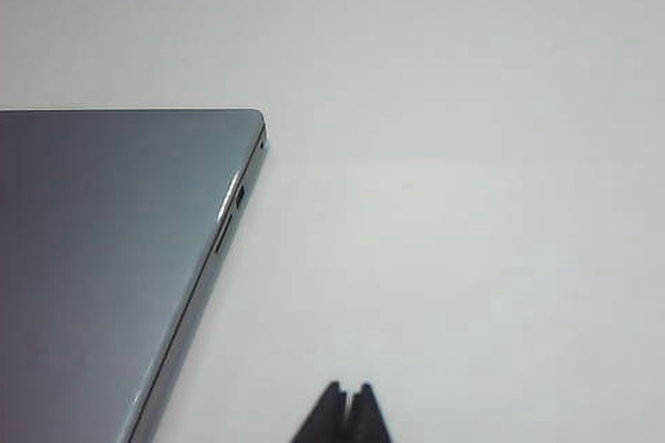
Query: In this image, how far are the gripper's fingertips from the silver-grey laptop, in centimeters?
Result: Looks like 23 centimeters.
